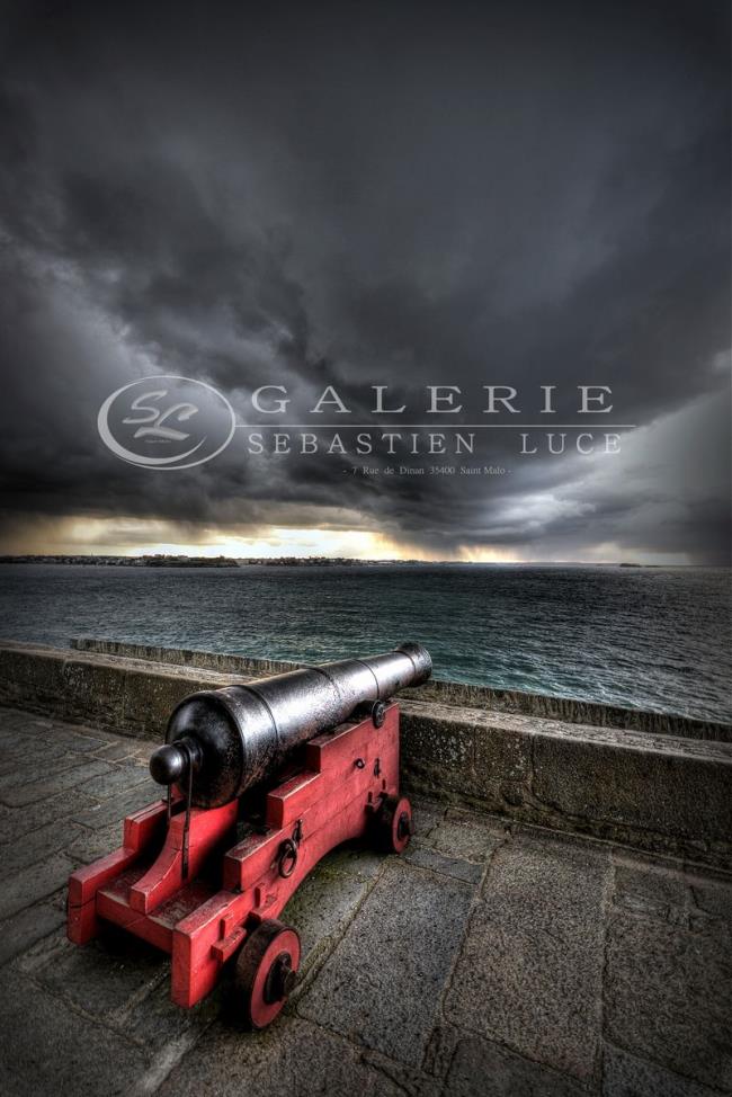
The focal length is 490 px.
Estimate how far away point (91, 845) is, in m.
2.916
